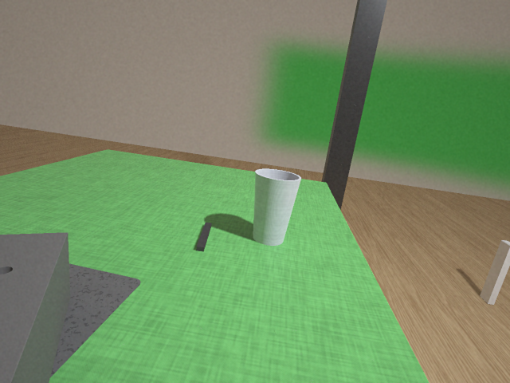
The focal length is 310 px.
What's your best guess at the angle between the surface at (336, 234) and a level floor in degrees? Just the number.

0

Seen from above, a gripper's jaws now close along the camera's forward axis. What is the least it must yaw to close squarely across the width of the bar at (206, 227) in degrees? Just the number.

89

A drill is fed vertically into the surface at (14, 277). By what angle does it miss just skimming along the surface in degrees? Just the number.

90

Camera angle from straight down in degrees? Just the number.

74

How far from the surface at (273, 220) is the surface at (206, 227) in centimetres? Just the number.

11.3

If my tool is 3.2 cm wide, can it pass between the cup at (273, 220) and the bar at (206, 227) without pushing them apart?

yes

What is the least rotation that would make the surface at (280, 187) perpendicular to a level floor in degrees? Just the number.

6

